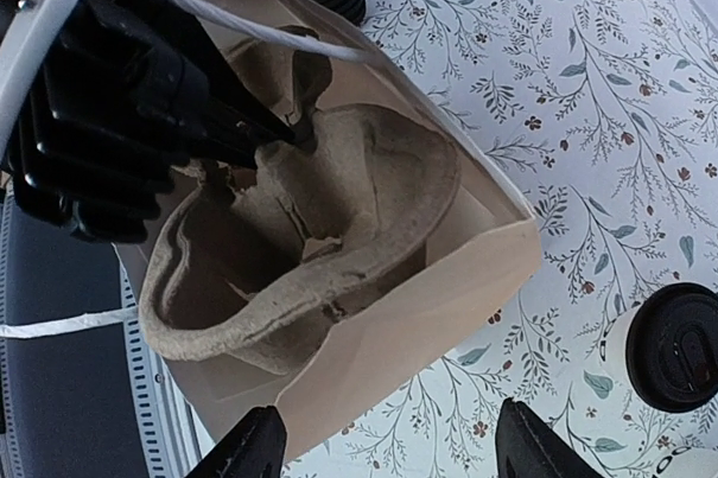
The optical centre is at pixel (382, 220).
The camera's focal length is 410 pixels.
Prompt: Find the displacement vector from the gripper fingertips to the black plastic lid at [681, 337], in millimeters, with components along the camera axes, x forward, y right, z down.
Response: 108, 190, 23

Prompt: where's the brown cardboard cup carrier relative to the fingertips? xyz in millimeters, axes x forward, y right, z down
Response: -8, -18, -39

